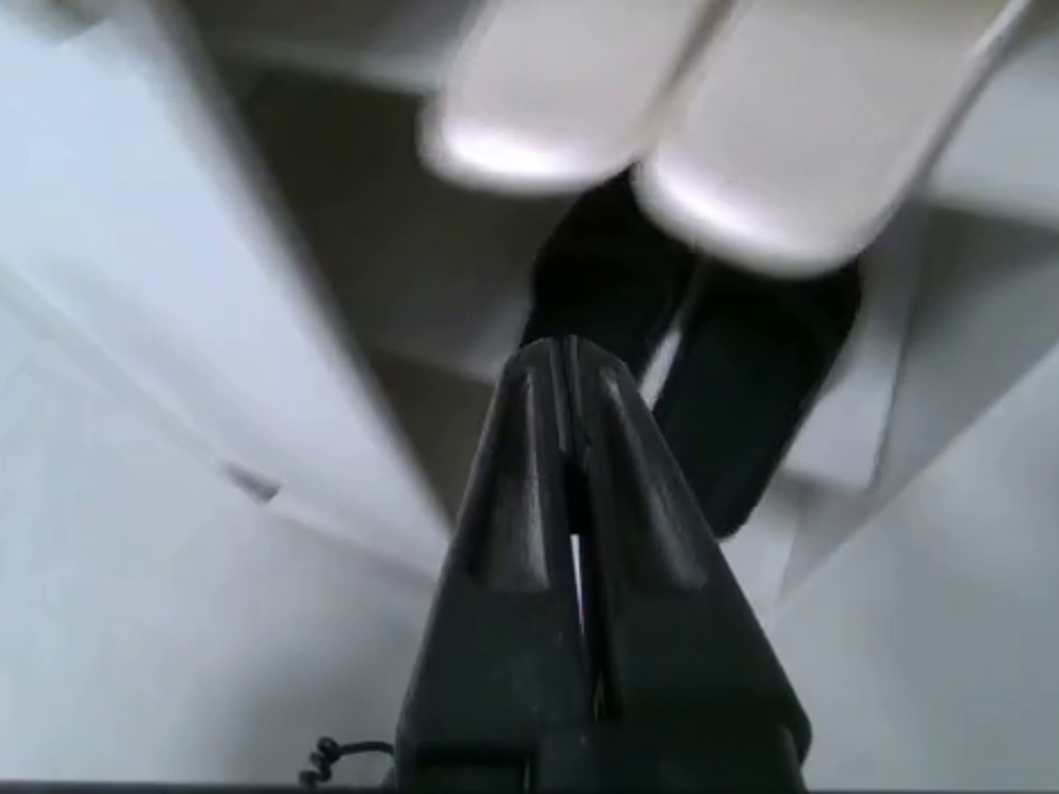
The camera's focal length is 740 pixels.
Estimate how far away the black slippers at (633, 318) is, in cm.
51.0
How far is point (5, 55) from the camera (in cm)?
25.2
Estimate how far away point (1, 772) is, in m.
0.83
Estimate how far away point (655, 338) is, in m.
0.51
